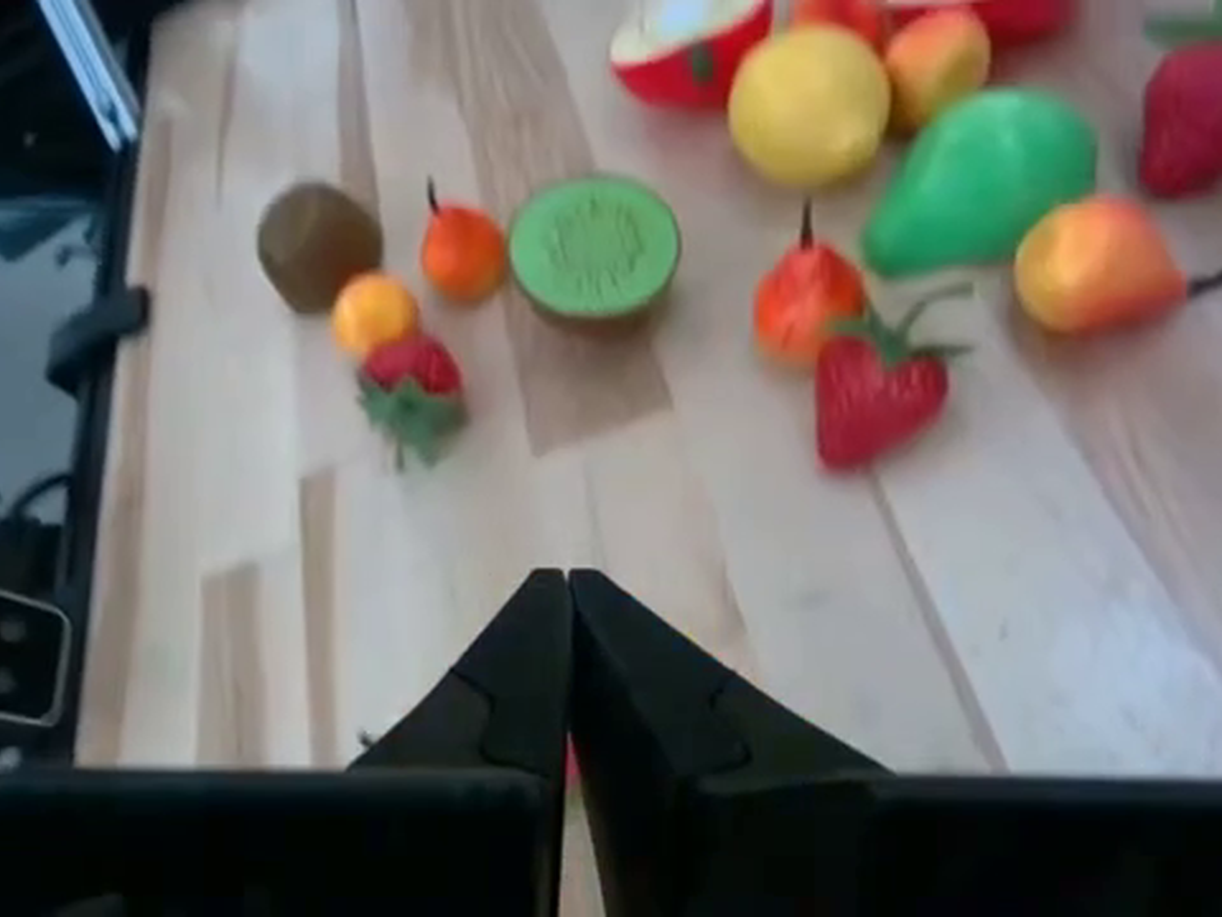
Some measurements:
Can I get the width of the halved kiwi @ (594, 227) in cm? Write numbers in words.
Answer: five centimetres
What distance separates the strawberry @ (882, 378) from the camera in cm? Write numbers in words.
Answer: twenty centimetres
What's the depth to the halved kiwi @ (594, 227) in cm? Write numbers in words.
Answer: twenty-five centimetres
